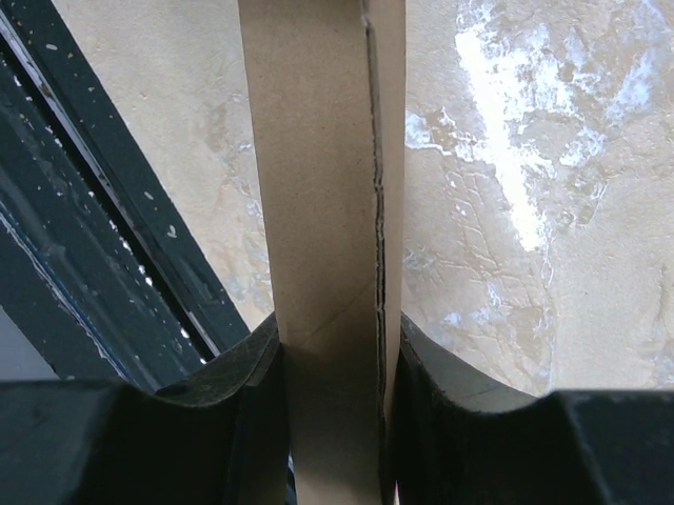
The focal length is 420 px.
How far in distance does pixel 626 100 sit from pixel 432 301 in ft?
0.449

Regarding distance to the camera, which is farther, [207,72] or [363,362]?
[207,72]

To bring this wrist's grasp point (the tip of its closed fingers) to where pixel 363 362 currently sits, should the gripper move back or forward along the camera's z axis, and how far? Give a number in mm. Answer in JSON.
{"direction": "back", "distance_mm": 50}

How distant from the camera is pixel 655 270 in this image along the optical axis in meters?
0.218

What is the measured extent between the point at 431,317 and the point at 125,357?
0.208m

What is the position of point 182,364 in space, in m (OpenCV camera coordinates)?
(-0.111, 0.072, 0.282)

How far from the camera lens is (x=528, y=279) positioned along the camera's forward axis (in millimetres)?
230

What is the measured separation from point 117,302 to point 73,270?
0.033 m

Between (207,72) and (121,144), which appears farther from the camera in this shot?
(121,144)

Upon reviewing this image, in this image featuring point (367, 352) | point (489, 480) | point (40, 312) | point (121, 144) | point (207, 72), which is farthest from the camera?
point (40, 312)

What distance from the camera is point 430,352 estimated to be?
9.4 centimetres

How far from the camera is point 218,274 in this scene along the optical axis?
0.836ft

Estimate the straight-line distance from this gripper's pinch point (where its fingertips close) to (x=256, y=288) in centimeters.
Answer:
11.8

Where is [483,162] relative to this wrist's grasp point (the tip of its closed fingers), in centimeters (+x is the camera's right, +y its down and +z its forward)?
(7.1, -6.6, 5.8)

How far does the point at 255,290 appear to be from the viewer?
0.838 feet

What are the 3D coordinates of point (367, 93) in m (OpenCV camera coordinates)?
(0.004, -0.031, 0.076)

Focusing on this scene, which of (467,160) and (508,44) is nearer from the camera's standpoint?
(508,44)

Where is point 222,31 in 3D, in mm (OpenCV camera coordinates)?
(-60, -111, 199)

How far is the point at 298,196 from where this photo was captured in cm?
8.7

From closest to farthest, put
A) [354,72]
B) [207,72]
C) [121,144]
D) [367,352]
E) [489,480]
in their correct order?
[489,480], [354,72], [367,352], [207,72], [121,144]

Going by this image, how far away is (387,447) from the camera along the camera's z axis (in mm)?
109

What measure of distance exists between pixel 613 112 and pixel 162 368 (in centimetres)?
30.5

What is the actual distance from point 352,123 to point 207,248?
0.620 ft

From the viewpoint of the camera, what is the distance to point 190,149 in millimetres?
225

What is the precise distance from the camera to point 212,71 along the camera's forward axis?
207 millimetres

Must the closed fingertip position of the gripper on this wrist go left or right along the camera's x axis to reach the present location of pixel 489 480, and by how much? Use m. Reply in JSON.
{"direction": "right", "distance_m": 0.019}

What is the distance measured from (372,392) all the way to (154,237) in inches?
7.87
